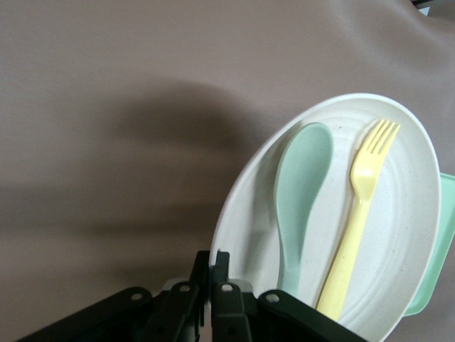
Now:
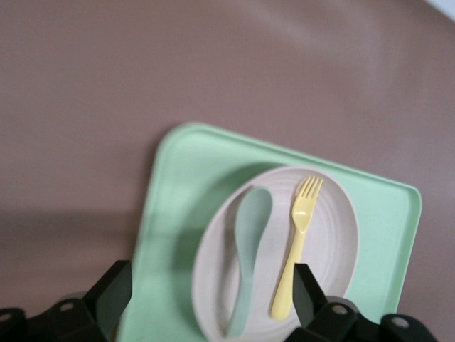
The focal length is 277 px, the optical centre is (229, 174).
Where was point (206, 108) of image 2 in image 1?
hidden
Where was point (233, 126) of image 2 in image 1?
hidden
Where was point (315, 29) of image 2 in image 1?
[416, 62]
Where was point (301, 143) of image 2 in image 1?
hidden
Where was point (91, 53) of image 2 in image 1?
[283, 101]
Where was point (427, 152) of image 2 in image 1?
out of view
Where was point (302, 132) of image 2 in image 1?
hidden
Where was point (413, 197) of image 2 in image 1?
out of view
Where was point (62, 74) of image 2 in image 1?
[266, 118]
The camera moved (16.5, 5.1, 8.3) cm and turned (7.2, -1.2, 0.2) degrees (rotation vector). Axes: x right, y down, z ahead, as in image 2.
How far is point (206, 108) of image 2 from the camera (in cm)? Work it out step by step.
In image 1: hidden, so can't triangulate
Estimated depth ≈ 25.0 cm
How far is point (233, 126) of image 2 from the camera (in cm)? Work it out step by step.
In image 1: hidden, so can't triangulate
Estimated depth ≈ 26.4 cm
